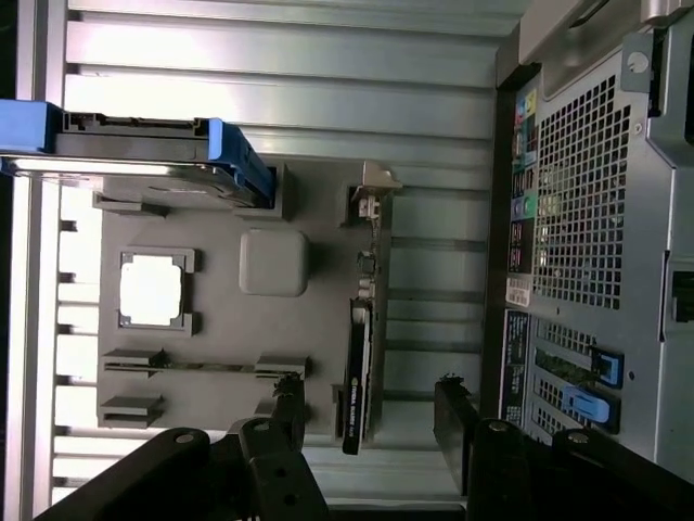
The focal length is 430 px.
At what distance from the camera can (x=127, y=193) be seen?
243 mm

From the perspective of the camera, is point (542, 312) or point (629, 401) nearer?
point (629, 401)

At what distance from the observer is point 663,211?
0.546ft

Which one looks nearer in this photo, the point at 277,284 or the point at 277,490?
the point at 277,490

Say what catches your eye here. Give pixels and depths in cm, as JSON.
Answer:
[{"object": "gpu", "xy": [358, 375], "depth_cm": 25.1}]

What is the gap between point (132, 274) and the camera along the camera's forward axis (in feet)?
1.003

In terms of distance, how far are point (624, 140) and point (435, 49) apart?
0.592 feet

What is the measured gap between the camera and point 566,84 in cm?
24.4

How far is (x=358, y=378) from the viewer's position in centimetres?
25.1

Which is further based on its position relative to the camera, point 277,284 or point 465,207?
point 465,207

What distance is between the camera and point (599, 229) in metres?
0.207

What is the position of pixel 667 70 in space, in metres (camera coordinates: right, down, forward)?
(0.135, -0.082, 0.177)

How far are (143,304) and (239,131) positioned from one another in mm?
184

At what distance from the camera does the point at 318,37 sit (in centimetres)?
32.4

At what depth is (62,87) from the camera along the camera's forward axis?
1.063ft

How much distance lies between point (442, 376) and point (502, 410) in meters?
0.050

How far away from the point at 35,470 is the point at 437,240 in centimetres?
36.2

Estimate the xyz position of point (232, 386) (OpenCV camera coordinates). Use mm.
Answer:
(-86, 92, 324)
